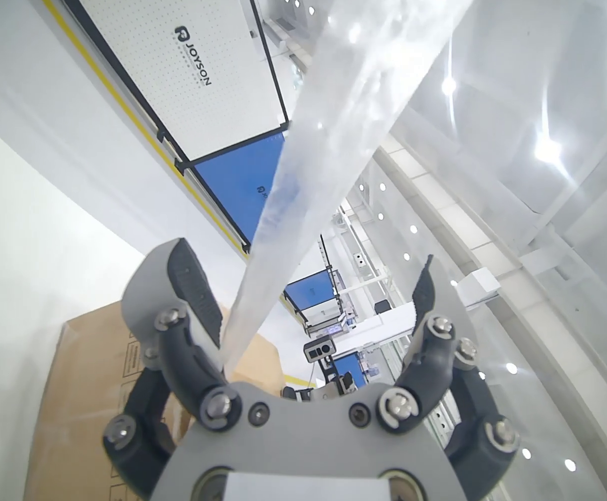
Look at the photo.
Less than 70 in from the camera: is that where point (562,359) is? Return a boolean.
False
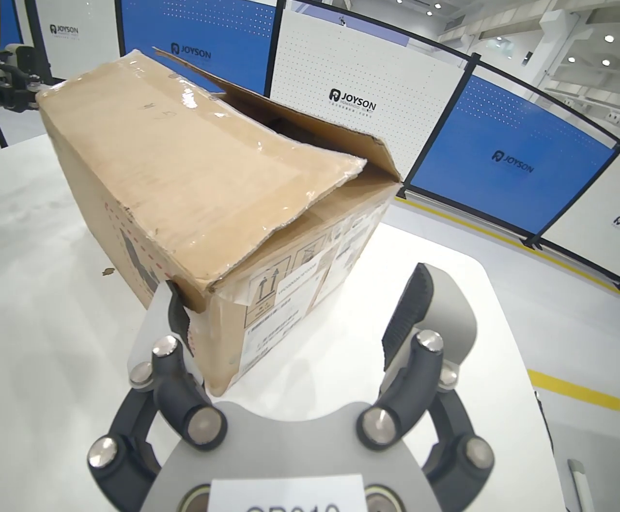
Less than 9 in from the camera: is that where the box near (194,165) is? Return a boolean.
True
